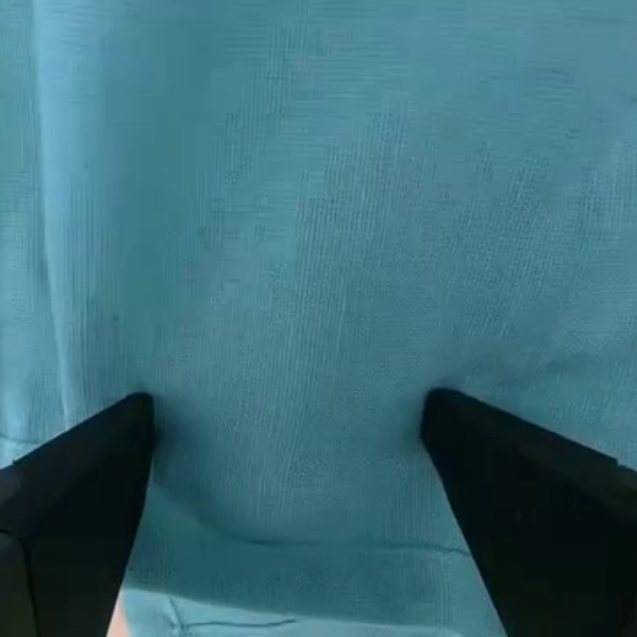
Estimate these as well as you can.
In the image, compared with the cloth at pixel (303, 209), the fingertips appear lower.
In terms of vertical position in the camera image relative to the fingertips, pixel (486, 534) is further down.
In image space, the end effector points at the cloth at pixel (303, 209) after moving up.
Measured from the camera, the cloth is 10.8 centimeters away.
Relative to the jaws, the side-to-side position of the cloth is 0.1 centimeters to the right.
